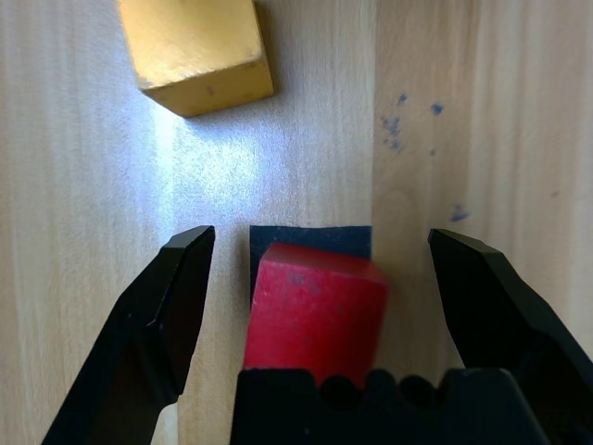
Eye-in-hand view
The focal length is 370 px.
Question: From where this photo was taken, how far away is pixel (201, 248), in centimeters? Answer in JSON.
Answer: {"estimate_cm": 11.5}

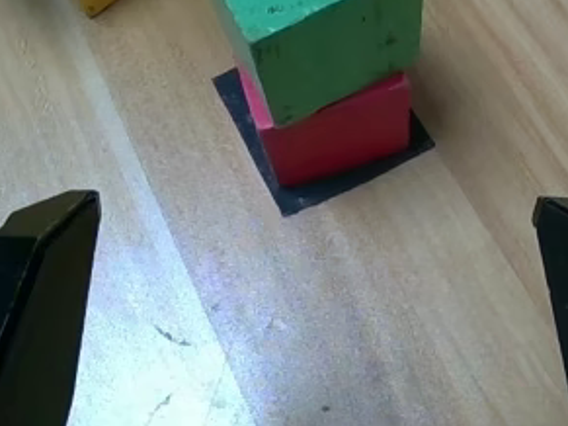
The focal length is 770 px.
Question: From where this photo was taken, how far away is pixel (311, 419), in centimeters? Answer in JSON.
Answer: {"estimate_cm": 20.3}

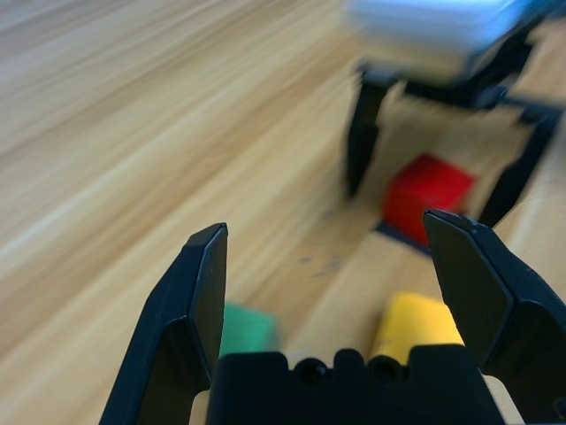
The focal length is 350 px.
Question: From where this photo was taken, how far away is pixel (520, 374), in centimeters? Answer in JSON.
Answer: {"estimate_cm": 7.9}

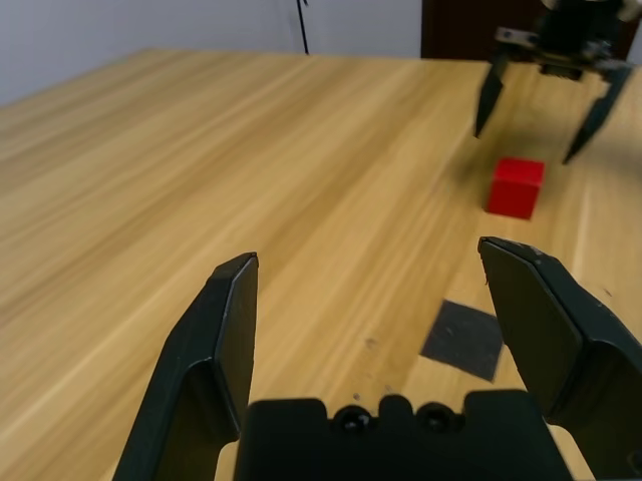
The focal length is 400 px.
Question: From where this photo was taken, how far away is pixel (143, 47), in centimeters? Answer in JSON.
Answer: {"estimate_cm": 98.1}

